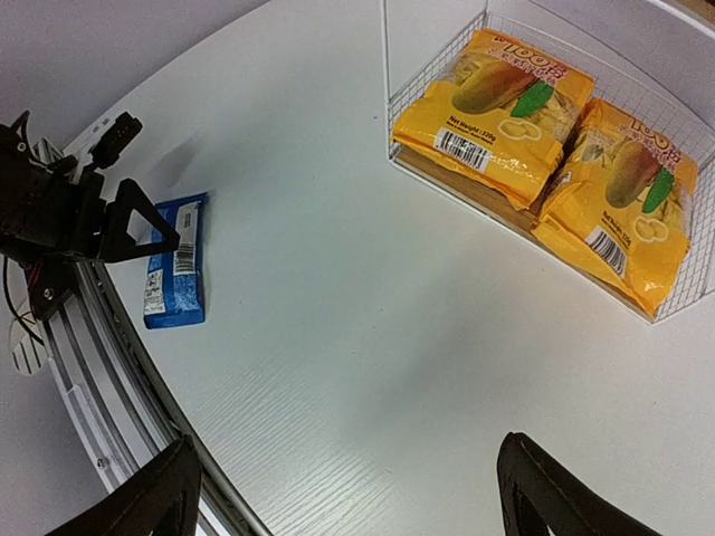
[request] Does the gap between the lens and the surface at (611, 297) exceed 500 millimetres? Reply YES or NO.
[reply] NO.
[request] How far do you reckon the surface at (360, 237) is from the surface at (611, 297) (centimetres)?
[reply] 24 centimetres.
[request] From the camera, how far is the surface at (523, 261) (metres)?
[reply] 0.31 metres.
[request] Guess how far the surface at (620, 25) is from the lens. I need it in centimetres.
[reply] 38 centimetres.
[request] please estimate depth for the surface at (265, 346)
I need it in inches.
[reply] 12 inches.
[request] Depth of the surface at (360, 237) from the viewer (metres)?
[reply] 0.34 metres.
